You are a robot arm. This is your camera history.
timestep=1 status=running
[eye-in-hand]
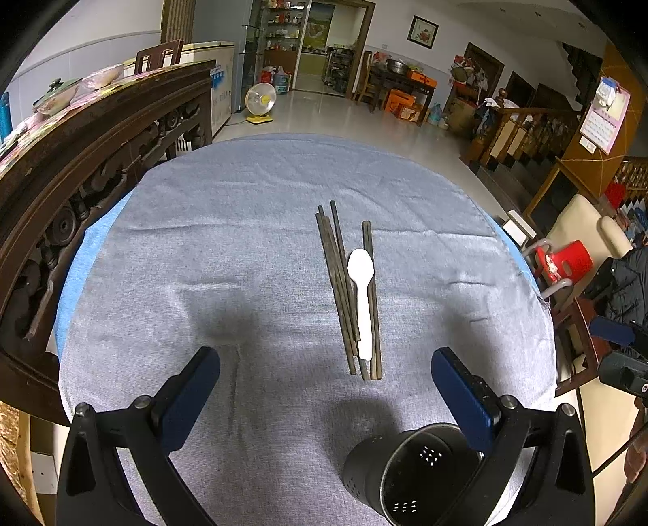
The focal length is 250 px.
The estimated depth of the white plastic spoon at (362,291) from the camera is 0.264 m.
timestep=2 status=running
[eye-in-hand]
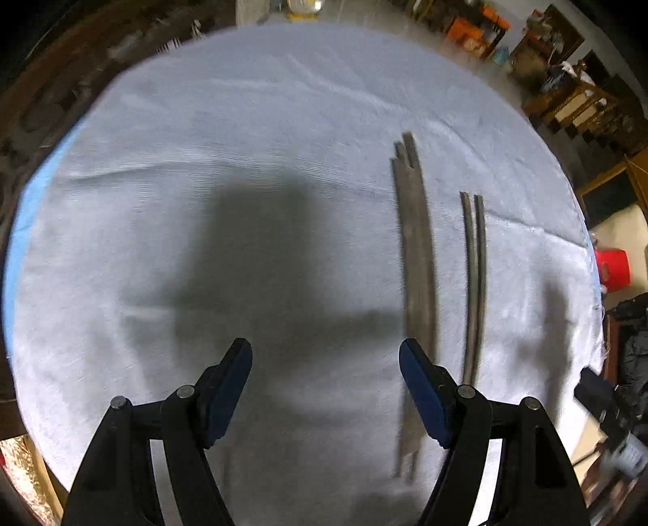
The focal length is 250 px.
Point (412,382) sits 0.095 m from the camera.
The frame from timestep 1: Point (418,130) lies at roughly 2.985 m from the camera.
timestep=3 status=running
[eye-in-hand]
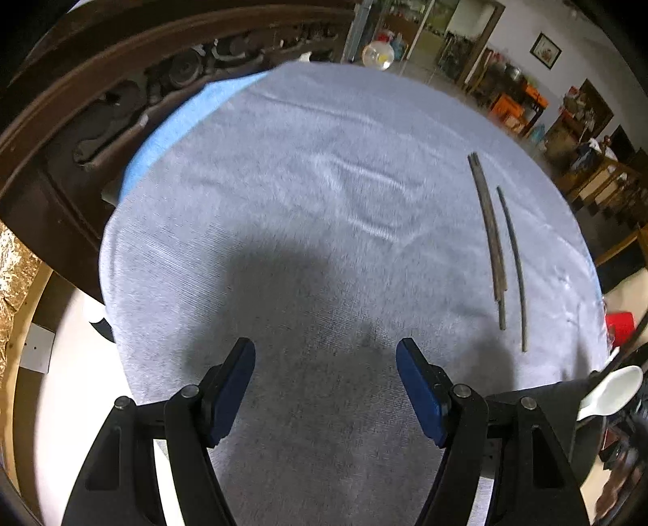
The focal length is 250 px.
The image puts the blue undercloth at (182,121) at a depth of 0.221 m.
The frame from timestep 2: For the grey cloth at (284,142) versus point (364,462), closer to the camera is point (364,462).
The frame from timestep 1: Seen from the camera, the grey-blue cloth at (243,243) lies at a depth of 0.278 m.
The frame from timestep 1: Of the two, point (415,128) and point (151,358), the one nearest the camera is point (151,358).
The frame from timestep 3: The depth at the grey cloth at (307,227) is 0.193 m.
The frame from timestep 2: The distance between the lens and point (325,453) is 0.126 m.
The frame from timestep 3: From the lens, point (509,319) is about 0.201 m away.
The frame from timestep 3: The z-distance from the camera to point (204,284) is 0.158 m.
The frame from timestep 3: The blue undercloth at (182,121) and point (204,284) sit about 0.223 m from each other.
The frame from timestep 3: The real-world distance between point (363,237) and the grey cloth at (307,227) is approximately 0.047 m.
